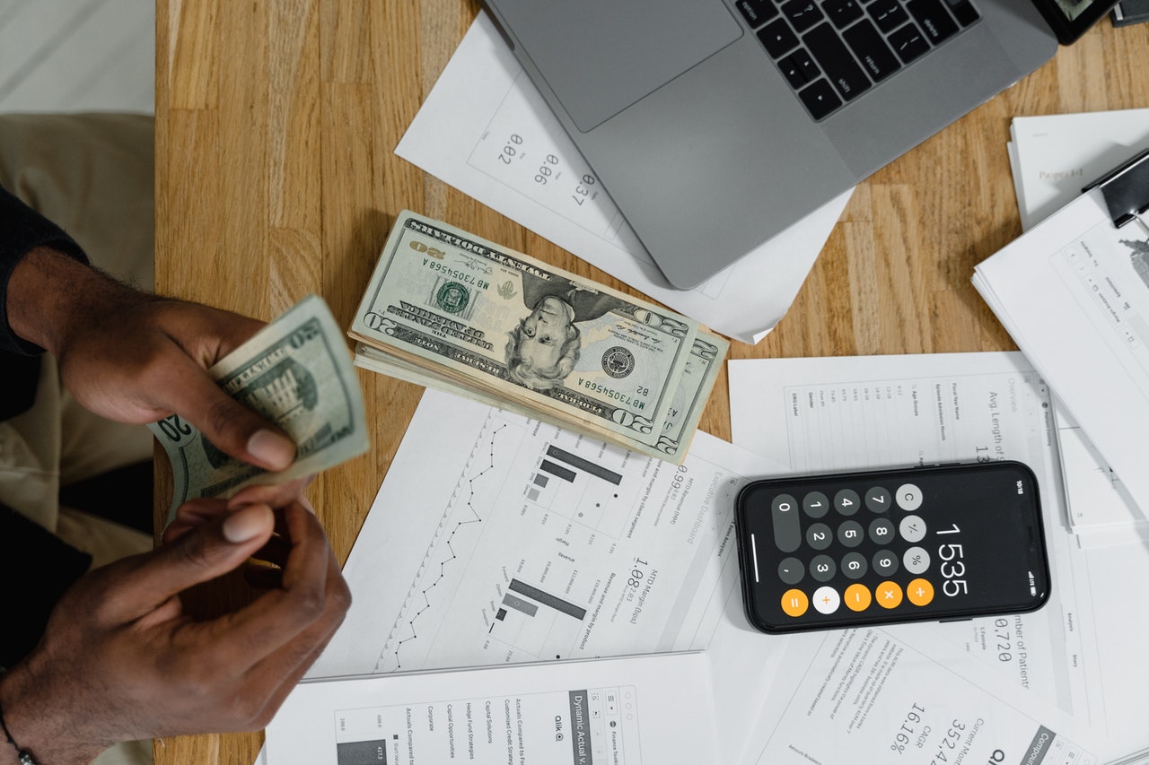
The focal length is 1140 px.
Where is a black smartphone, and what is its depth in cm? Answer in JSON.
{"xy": [890, 547], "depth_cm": 59.4}
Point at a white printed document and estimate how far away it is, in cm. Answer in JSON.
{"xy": [549, 555], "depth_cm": 59.5}
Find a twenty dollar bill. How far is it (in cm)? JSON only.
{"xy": [284, 396], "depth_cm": 48.2}
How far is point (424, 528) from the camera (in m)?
0.59
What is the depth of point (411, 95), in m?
0.61
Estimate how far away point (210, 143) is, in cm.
59.9
